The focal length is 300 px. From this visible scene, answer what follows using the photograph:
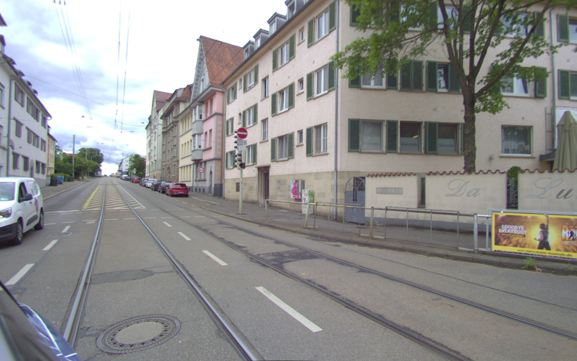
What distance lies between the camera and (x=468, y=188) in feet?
31.6

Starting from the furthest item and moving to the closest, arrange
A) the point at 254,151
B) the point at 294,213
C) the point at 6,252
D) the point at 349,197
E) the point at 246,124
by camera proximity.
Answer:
the point at 246,124 > the point at 254,151 > the point at 294,213 > the point at 349,197 > the point at 6,252

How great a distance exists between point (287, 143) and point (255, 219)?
19.9ft

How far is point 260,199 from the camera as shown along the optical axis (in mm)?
21466

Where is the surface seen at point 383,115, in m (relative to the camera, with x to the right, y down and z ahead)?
(4.74, -2.97, 14.24)

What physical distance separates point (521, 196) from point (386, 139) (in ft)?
20.7

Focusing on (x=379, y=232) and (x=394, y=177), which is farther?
(x=394, y=177)

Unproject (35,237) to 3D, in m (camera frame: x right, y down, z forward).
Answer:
(-7.94, 1.80, 9.59)

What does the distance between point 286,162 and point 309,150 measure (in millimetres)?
2473

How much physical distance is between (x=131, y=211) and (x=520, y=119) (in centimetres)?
2154

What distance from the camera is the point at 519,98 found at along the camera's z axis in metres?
15.0

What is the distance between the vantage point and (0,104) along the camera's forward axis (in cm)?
2344

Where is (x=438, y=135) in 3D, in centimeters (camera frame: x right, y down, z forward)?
(742, -204, 1438)

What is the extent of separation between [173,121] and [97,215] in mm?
39316

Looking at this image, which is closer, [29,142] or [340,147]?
[340,147]

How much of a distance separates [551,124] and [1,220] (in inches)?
878

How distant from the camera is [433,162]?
47.2 feet

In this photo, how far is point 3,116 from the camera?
23493 mm

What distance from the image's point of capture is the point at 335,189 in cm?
1408

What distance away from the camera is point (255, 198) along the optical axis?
21855 mm

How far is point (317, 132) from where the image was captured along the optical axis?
621 inches

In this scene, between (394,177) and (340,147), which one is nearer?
(394,177)

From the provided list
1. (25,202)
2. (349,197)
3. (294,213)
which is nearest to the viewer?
(25,202)
